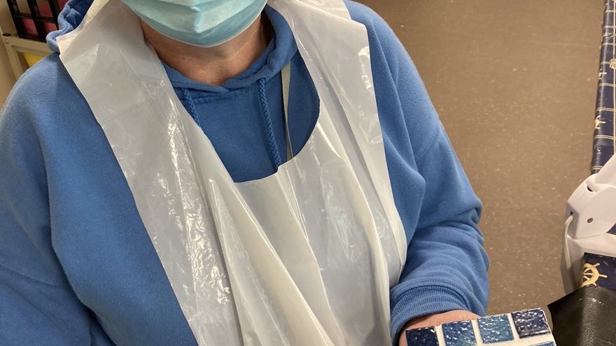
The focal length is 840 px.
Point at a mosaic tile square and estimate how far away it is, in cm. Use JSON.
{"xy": [530, 323], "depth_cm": 53.4}
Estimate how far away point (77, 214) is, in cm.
57.7
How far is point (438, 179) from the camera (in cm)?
69.0
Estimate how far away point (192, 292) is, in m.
0.596
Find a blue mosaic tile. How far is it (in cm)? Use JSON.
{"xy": [495, 328], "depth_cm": 53.6}
